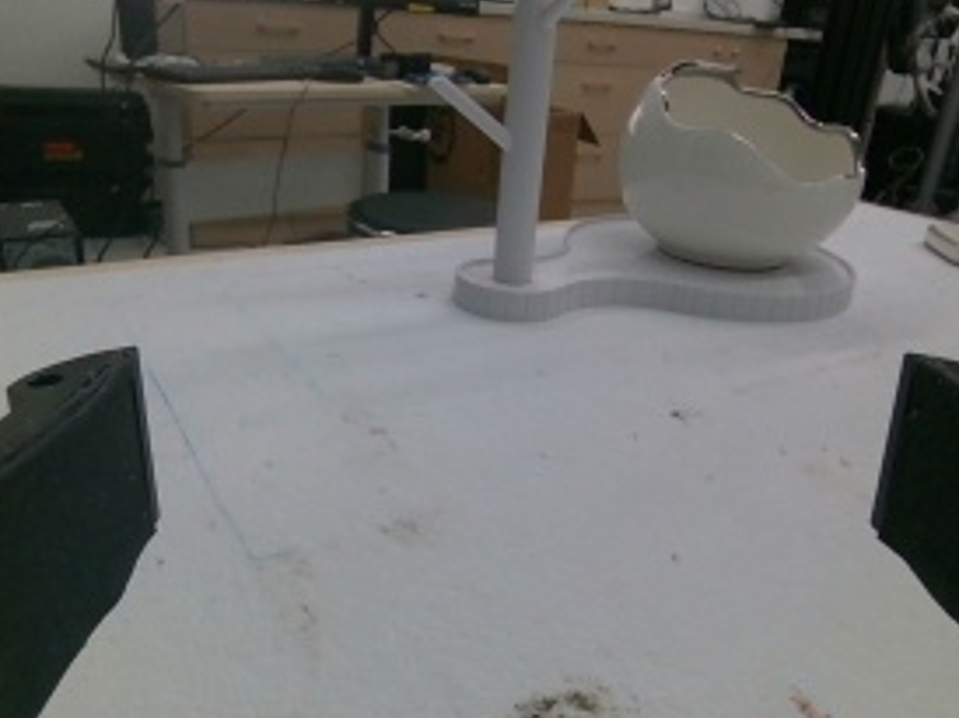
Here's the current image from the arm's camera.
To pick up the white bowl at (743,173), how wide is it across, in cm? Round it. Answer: 12
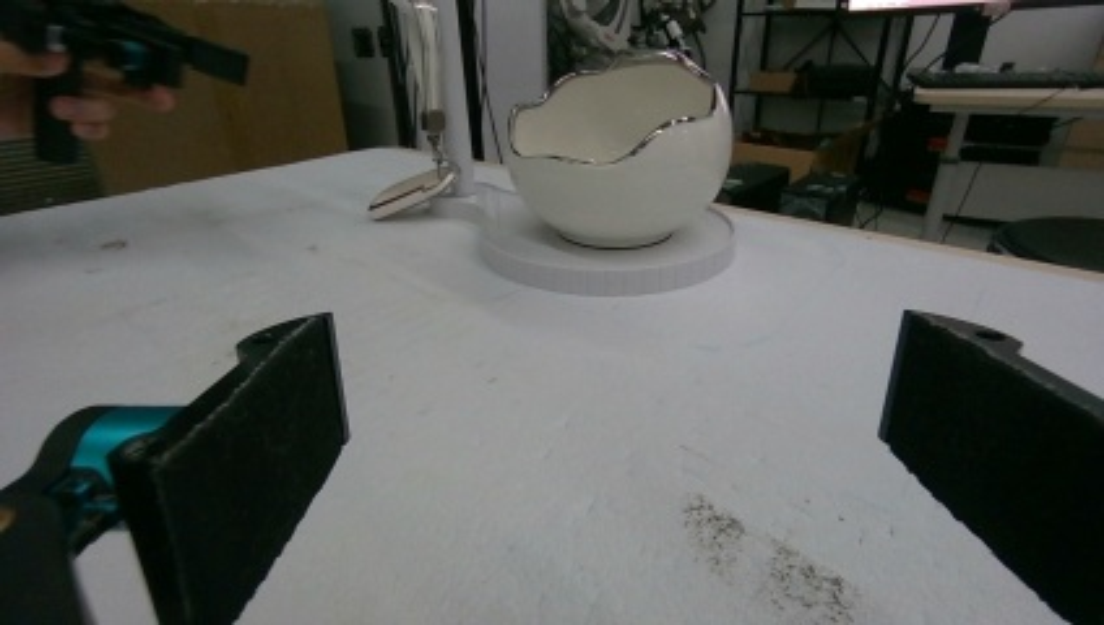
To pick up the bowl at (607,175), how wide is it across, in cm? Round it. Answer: 12
